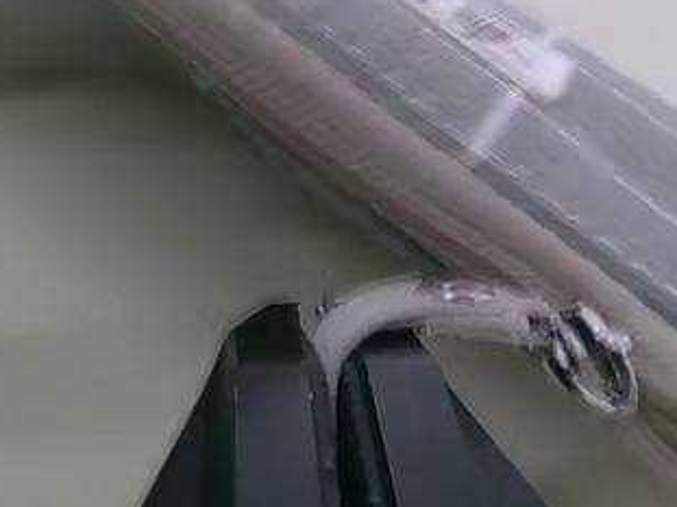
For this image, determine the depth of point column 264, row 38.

~3.7 inches

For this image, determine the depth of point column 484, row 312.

~3.4 inches

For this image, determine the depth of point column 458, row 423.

~2.8 inches

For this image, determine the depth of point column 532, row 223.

~3.7 inches

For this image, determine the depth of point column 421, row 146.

~3.7 inches

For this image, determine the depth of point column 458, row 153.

~3.7 inches

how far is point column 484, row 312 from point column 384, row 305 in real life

~0.4 inches

